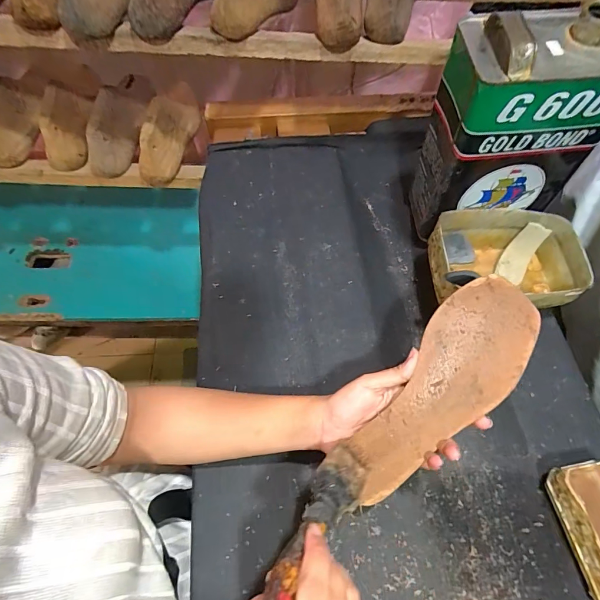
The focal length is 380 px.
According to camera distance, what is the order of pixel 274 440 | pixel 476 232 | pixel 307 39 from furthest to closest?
pixel 476 232 → pixel 307 39 → pixel 274 440

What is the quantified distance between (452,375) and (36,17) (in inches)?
22.95

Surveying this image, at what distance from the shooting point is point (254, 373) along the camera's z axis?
448mm

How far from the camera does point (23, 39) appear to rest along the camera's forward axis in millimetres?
476

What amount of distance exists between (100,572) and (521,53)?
50.4 cm

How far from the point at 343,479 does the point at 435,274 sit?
0.284 metres

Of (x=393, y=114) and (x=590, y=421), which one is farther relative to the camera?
(x=393, y=114)

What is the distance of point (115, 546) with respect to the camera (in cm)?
23.8

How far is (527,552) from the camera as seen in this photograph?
364mm

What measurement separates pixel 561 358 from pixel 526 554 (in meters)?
0.226

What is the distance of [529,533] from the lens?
1.211ft

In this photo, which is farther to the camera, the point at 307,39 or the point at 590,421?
the point at 307,39

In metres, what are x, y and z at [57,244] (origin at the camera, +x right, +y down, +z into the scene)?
(-0.524, -0.119, 0.855)

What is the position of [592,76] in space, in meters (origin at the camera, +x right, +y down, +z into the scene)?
(0.260, -0.198, 0.327)

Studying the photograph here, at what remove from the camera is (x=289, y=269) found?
1.714ft

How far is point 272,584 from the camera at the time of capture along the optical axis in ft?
0.652

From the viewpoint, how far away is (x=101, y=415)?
32.9 cm

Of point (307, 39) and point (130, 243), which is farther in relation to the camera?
point (130, 243)

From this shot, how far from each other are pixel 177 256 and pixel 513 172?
2.229 feet

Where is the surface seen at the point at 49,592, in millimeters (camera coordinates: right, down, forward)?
(-132, 155, 200)

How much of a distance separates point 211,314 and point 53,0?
1.240 feet

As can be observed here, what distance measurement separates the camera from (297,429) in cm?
34.3

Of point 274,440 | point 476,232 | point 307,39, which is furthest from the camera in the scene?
point 476,232
